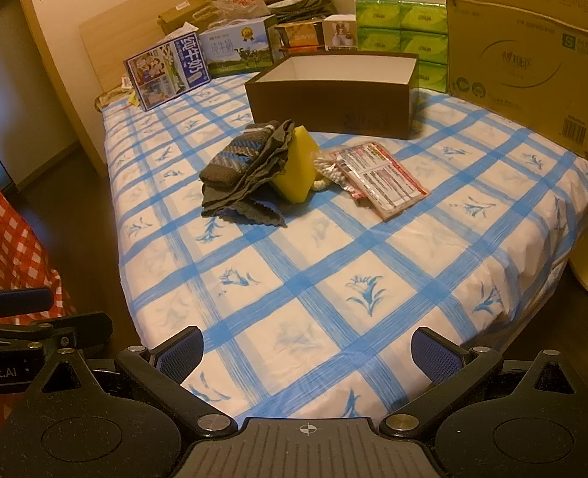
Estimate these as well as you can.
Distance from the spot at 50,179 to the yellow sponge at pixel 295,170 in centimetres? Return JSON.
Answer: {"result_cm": 284.2}
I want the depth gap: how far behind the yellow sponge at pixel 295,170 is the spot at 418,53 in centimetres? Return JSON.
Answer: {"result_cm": 22.9}
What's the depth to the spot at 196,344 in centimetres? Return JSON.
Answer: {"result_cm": 12.3}
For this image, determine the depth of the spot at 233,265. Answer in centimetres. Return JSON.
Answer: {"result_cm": 43.1}
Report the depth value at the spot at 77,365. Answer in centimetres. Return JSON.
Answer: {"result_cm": 6.8}
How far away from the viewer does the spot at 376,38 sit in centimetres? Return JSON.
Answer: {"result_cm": 74.5}
